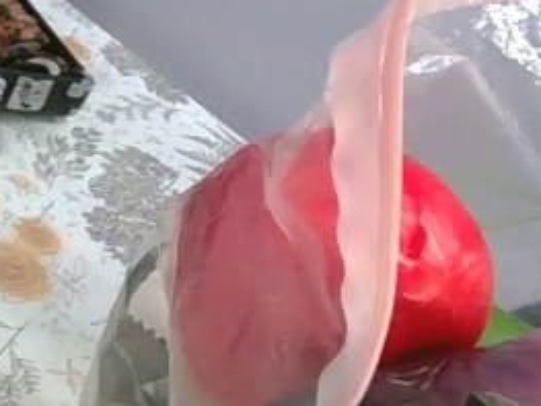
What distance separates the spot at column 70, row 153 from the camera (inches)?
The spot at column 70, row 153 sits about 24.3 inches away.
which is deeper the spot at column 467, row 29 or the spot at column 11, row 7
The spot at column 11, row 7 is deeper.
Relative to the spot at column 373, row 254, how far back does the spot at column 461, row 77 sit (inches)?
The spot at column 461, row 77 sits 2.4 inches further back.
